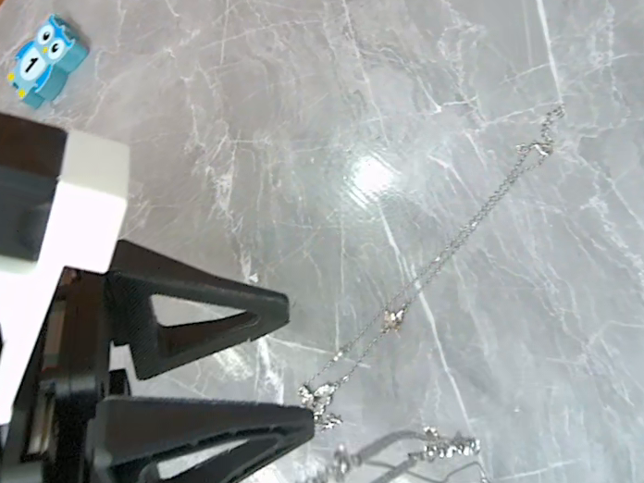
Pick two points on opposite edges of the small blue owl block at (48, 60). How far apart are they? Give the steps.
Real size ~ 7.2 cm
Endpoints: (17, 95), (75, 32)
Size in the image = sqrt((75 - 17)**2 + (95 - 32)**2) = 86 px
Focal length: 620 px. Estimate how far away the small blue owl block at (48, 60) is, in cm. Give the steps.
Depth = focal length * real size / size in the image = 620 * 7.2 / 86 = 51.9 cm
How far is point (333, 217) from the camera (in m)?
0.398
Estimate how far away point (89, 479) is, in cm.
21.1
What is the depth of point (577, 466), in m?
0.304
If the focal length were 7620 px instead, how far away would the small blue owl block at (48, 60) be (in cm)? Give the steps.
Depth = focal length * real size / size in the image = 7620 * 7.2 / 86 = 638.0 cm
